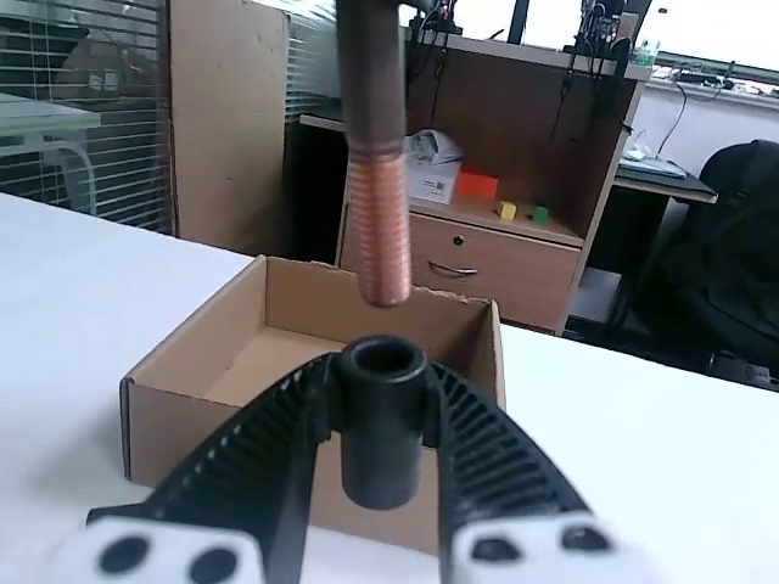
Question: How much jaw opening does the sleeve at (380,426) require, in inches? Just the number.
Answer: 0.7

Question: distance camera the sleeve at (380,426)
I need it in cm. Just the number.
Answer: 11.6

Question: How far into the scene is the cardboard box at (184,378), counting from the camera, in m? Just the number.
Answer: 0.252

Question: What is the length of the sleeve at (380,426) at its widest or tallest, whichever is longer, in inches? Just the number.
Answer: 1.6

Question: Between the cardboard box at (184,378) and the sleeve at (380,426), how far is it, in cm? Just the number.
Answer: 16.3

